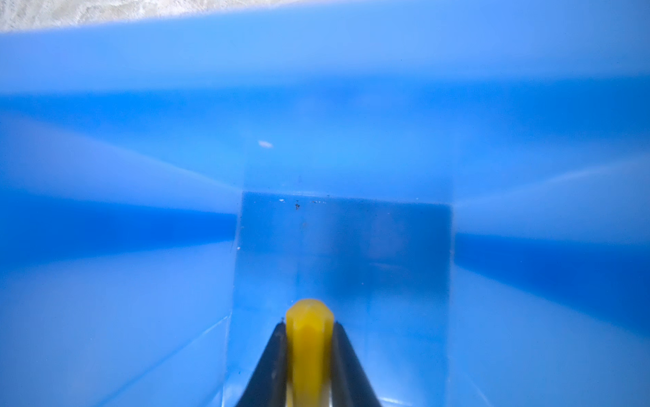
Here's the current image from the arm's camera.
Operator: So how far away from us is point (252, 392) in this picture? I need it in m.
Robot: around 0.061 m
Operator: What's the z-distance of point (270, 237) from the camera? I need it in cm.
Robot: around 14.4 cm
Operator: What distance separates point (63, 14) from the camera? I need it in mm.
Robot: around 183 mm
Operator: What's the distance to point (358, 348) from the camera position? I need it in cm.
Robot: around 13.4 cm
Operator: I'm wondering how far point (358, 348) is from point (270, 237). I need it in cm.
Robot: around 8.0 cm
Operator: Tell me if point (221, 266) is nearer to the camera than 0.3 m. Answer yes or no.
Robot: yes
